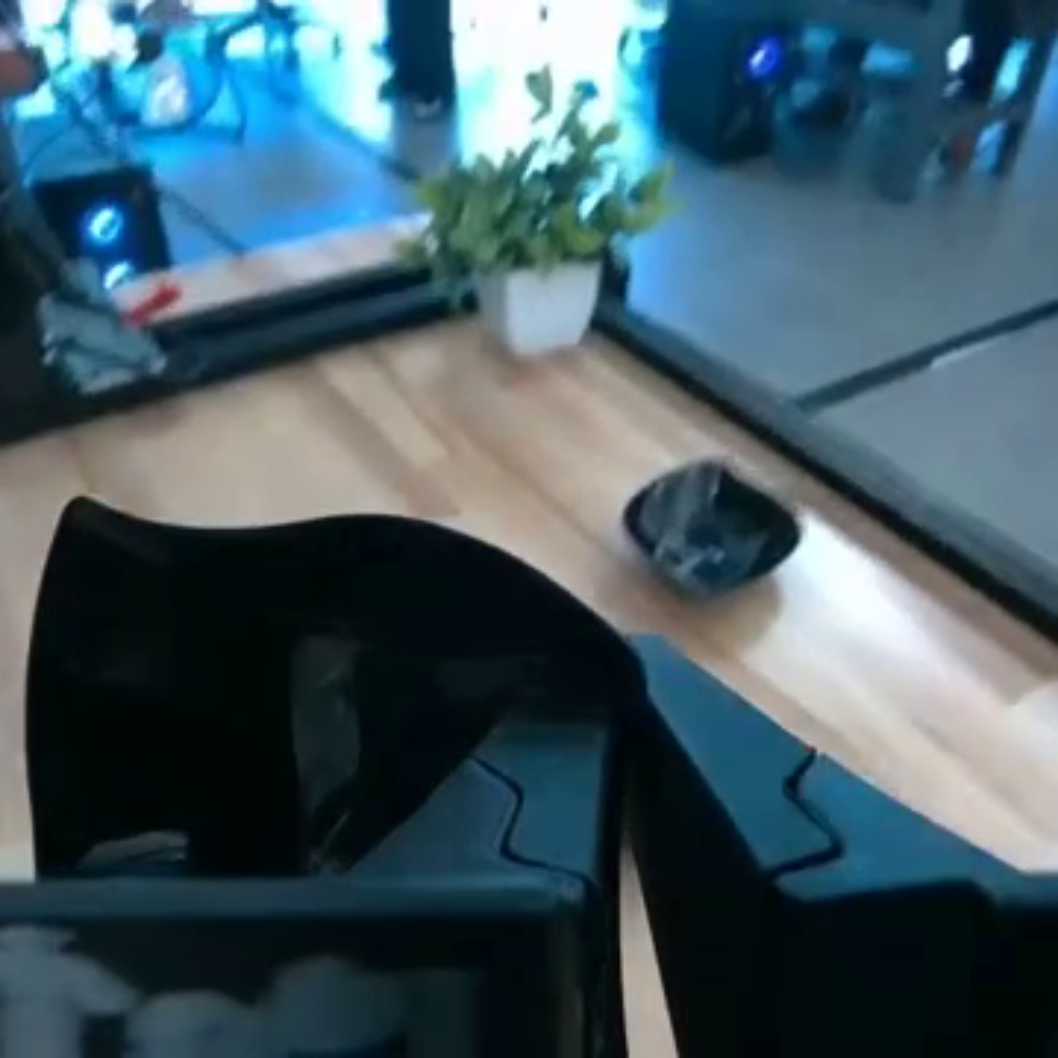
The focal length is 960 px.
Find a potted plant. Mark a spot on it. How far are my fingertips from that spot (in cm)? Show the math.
Where the fingertips would meet: at (635, 684), depth ≈ 10.9 cm
Potted plant: at (536, 210), depth ≈ 57.4 cm
Ahead = object depth - fingertip depth = 57.4 - 10.9 = 46.5 cm
Right of the fingertips ≈ -1.4 cm
Down from the fingertips ≈ -20.5 cm
Straight-line distance = √(ahead² + right² + down²) = √(46.5² + (-1.4)² + (-20.5)²) = 50.8 cm
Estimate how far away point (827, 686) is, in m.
0.43
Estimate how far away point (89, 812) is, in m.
0.13
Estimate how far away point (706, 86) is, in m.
3.38
